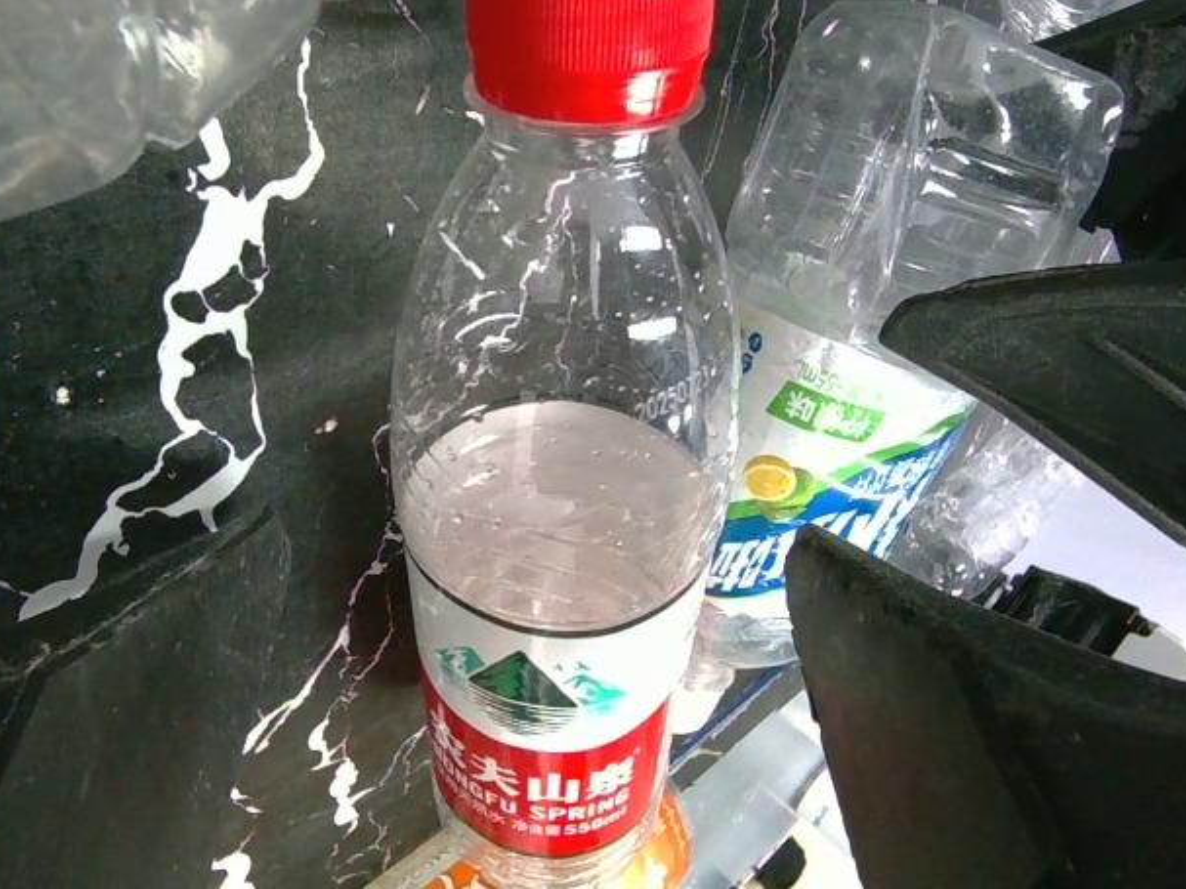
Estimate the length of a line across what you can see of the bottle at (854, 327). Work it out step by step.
Real span ≈ 16.9 cm
Edges: (713, 652), (985, 27)
Span in pixels = √((985 - 713)² + (652 - 27)²) = 682 px
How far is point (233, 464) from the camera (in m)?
0.149
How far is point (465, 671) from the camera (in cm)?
15.6
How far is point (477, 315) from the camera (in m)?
0.120
